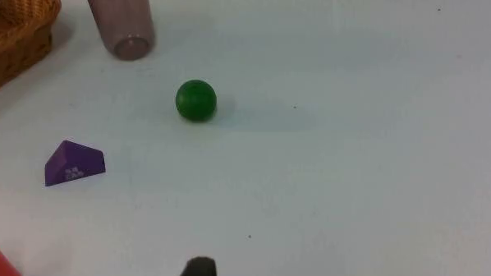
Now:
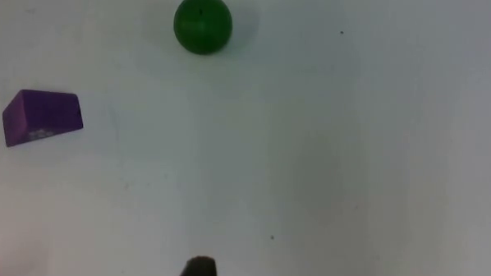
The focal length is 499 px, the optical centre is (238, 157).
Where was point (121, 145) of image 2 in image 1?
[133, 181]
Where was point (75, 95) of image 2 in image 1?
[102, 152]
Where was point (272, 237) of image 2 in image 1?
[249, 236]
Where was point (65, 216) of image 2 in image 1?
[86, 230]
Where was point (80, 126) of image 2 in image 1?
[103, 171]
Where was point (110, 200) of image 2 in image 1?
[122, 218]
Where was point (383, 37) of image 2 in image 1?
[323, 108]
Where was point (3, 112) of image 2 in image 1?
[46, 164]
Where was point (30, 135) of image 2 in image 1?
[66, 172]
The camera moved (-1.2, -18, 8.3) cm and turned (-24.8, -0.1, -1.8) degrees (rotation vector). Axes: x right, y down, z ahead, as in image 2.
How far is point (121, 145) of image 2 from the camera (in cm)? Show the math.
Match in image 1: (133, 181)
Lens distortion: small
With the camera's turn undone = (133, 181) rotated by (24.8, 0.1, 1.8) degrees = (129, -49)
Shift in y = -49 − 145 = -194 px
Pixels from centre = -49 − 157 = -206 px
Depth = (focal length × move down − pixels from centre × move ahead) ÷ shift = (499 × (-18) − (-206) × 8.3) ÷ (-194) = (-8982 − (-1709.8)) ÷ (-194) = -7272.2 ÷ (-194) = 37.5 cm
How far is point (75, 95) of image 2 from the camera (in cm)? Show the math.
Match in image 1: (102, 152)
Lens distortion: small
With the camera's turn undone = (102, 152) rotated by (24.8, 0.1, 1.8) degrees = (92, -85)
Shift in y = -85 − 95 = -180 px
Pixels from centre = -85 − 157 = -242 px
Depth = (focal length × move down − pixels from centre × move ahead) ÷ shift = (499 × (-18) − (-242) × 8.3) ÷ (-180) = (-8982 − (-2008.6)) ÷ (-180) = -6973.4 ÷ (-180) = 38.7 cm
